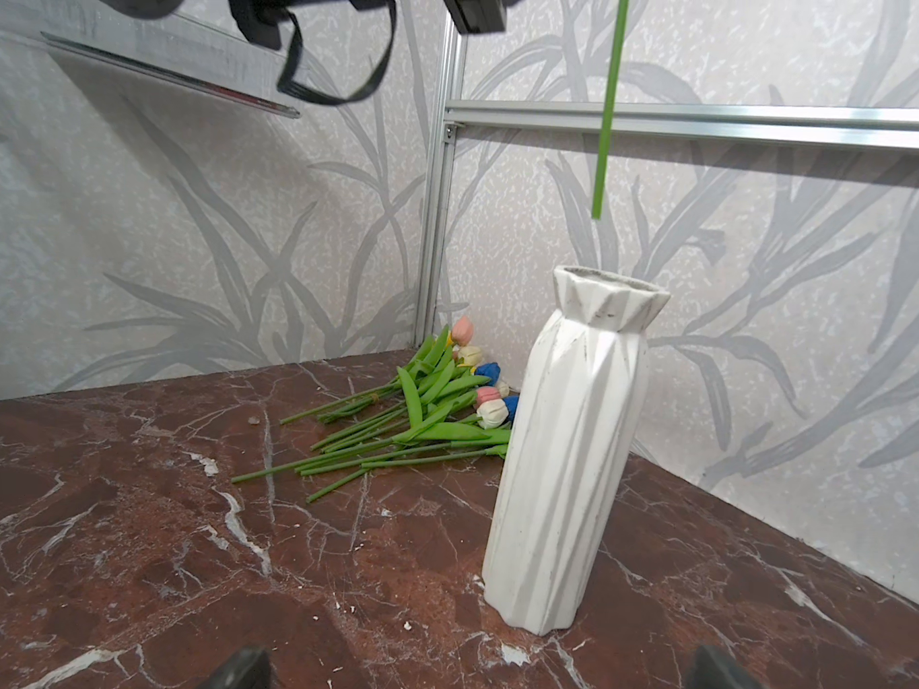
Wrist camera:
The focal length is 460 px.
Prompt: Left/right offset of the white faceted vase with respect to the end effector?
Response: Right by 7.1 centimeters

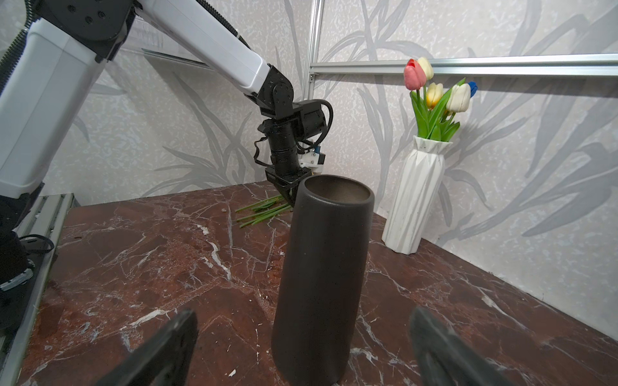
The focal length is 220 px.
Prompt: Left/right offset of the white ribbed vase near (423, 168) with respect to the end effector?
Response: Right by 25.0 centimeters

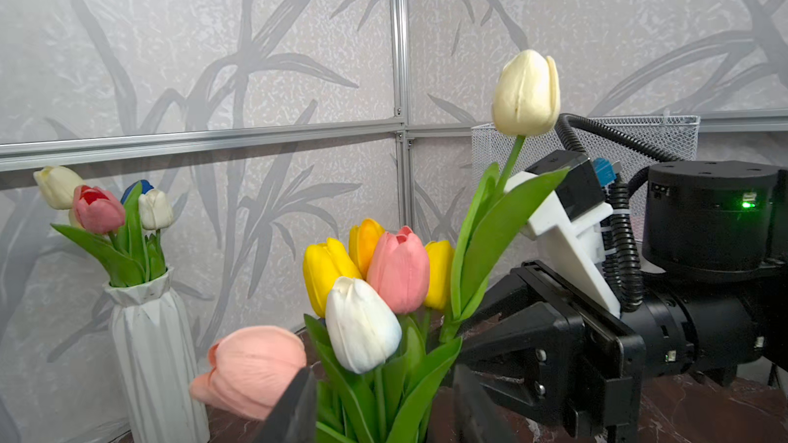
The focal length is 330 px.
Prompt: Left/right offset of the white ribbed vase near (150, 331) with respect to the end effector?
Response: Left by 26.8 centimeters

